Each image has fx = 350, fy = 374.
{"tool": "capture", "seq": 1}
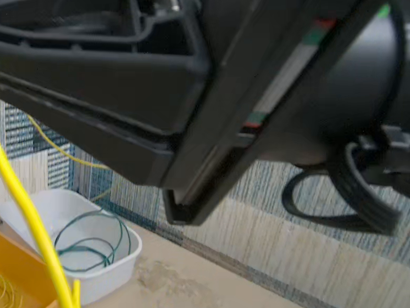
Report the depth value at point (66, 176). 79.5 centimeters from the camera.
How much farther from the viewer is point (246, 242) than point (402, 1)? Point (246, 242) is 58.3 centimeters farther back.
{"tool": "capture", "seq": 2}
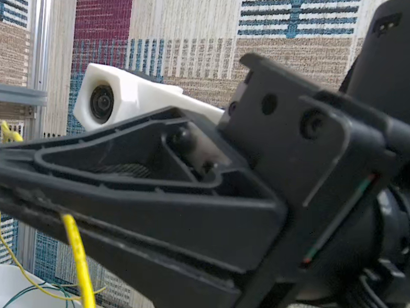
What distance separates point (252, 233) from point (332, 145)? About 2.8 centimeters, straight-line.
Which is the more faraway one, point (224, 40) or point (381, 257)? My answer is point (224, 40).
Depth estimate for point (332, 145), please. That's 10.0 centimeters.
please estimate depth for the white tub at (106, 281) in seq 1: 48.5 centimeters or so.
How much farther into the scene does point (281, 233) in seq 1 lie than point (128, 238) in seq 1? 10.7 centimeters farther.
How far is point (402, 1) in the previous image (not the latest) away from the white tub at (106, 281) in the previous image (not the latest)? I'd say 46.1 centimeters.
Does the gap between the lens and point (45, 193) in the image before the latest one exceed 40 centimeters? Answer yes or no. Yes.
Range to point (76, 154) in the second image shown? It's roughly 10.7 centimeters from the lens.
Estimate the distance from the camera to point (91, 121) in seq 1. 9.8 centimeters.
